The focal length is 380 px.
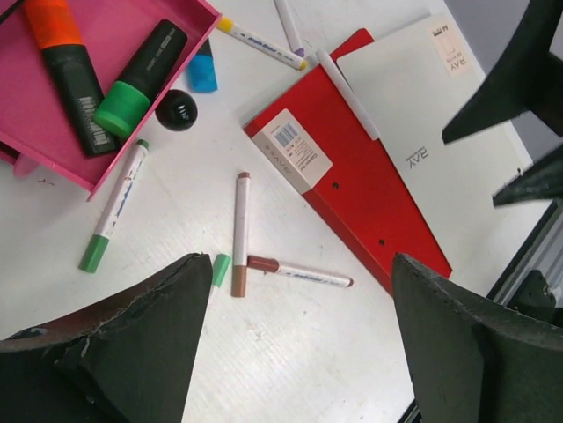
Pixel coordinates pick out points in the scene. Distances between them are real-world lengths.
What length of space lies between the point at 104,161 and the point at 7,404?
241mm

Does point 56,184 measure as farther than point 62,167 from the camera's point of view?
Yes

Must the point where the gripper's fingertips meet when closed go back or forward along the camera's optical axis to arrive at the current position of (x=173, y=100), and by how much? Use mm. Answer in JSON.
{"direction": "forward", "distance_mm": 130}

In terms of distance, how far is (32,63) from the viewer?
0.258 meters

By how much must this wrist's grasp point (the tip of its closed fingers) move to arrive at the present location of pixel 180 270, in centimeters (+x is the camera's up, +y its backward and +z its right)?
(0.2, 2.8, -3.8)

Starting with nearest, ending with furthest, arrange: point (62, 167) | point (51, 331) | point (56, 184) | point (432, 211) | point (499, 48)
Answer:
point (51, 331) < point (62, 167) < point (56, 184) < point (432, 211) < point (499, 48)

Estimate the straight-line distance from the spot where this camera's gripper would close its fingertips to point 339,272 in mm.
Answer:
284

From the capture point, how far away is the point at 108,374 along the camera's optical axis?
76mm

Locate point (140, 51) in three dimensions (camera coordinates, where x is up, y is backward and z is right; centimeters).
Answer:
(11.8, -28.8, -10.4)

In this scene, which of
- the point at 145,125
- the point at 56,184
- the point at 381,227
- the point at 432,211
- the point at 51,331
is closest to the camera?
the point at 51,331

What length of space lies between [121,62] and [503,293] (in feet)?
1.818

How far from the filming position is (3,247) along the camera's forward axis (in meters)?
0.298

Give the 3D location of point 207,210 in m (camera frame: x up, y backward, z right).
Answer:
(0.001, -0.371, -0.070)

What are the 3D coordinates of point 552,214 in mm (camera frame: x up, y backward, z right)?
(-5, -636, 475)

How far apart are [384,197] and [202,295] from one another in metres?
0.343

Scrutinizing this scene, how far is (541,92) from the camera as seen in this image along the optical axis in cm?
28.6

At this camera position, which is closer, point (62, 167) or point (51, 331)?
point (51, 331)

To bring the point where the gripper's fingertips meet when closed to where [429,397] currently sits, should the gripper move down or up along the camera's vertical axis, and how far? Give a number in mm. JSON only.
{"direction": "down", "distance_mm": 31}

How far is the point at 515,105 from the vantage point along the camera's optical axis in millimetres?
294

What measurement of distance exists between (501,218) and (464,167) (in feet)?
0.350

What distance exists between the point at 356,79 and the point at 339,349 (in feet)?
1.025

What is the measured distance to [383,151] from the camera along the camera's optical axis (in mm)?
458

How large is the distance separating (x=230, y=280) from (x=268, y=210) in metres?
0.082

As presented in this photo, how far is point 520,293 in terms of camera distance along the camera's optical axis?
0.543 meters

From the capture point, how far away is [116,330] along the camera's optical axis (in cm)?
7.9

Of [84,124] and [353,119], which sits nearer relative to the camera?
[84,124]

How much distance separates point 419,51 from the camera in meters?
0.512
